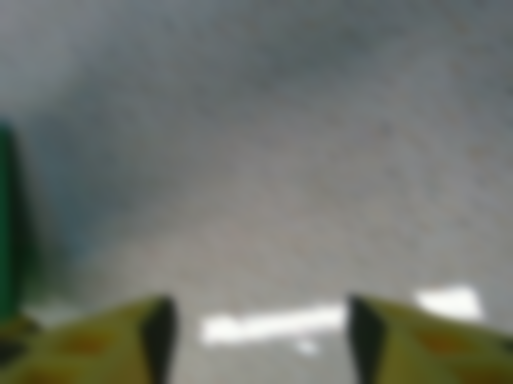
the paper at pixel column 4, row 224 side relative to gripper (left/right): left
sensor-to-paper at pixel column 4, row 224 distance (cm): 26.8
